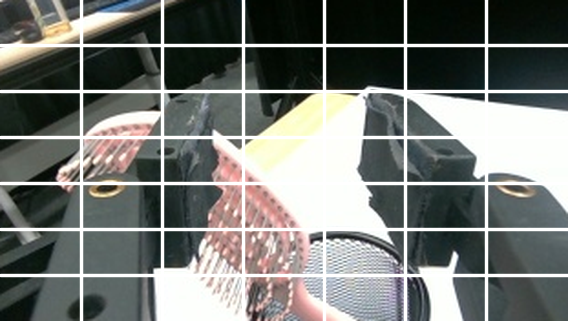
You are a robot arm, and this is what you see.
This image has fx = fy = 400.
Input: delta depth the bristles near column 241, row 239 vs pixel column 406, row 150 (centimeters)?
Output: It's 8.3 cm deeper.
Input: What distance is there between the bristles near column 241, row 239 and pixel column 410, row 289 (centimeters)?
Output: 9.5 cm or so.
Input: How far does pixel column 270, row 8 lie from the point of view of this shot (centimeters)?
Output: Its depth is about 142.7 cm.
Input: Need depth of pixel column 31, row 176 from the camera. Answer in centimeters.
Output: Close to 150.2 cm.
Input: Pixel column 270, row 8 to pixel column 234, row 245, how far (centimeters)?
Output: Close to 138.5 cm.
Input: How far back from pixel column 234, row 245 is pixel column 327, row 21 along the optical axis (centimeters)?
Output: Roughly 126.5 cm.
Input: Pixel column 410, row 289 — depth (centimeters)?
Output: I'd estimate 21.1 cm.
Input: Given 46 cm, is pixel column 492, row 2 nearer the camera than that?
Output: no
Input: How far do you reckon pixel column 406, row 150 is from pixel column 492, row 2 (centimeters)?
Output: Roughly 116.7 cm.
